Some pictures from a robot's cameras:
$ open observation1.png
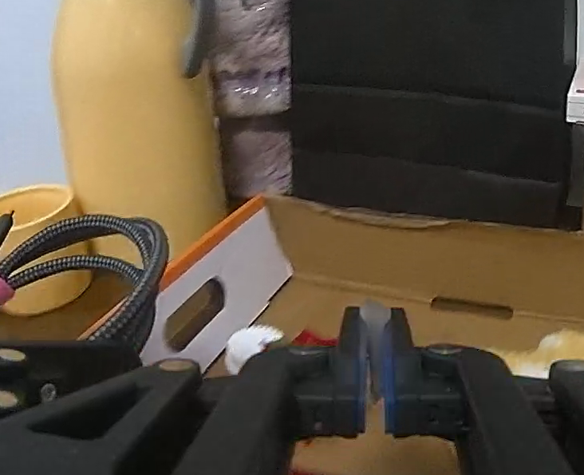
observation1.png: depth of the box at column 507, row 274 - 0.385 meters
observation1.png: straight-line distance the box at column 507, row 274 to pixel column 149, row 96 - 0.298 meters
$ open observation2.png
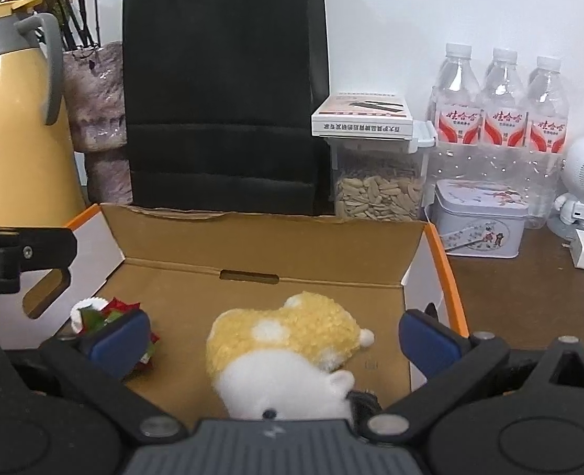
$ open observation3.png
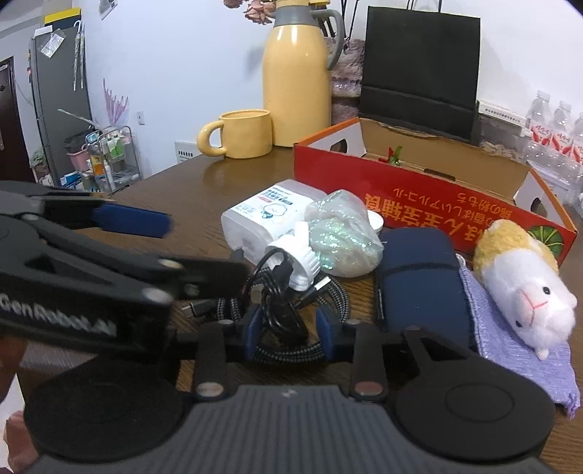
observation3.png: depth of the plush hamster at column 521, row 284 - 0.120 meters
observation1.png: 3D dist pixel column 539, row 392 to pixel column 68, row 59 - 0.450 meters
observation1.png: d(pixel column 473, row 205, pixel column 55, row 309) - 0.360 meters
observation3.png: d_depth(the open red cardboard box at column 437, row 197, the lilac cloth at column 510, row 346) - 0.111 meters
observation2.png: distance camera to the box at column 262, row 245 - 0.358 meters
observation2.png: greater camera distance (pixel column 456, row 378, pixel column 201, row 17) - pixel column 201, row 17
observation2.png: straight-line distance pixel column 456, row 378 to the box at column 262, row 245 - 0.293 meters
